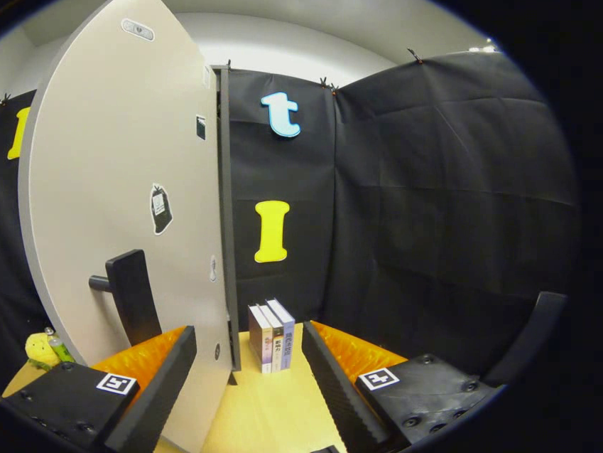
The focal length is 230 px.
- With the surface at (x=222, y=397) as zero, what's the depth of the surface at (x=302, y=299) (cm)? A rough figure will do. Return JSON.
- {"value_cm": 53}
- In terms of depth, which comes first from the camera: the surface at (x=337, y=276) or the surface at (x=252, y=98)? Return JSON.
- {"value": "surface at (x=252, y=98)"}
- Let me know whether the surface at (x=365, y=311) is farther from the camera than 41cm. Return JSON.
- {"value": true}
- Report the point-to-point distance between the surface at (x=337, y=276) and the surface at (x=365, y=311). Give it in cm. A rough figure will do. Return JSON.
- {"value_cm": 22}
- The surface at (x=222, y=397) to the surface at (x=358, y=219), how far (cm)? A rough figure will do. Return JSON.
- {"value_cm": 85}
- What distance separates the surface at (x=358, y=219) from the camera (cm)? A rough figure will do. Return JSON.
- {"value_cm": 93}
